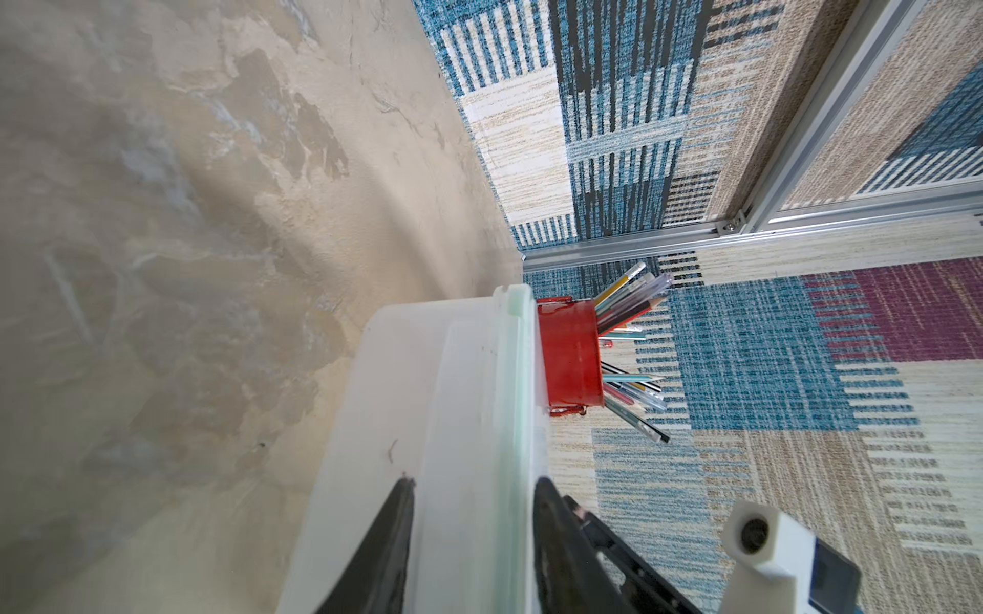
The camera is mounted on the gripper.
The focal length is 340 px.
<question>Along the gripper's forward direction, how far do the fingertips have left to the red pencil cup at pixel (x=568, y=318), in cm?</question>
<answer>19.5 cm</answer>
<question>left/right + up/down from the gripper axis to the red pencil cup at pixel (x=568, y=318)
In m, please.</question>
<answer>right 0.080 m / down 0.061 m</answer>
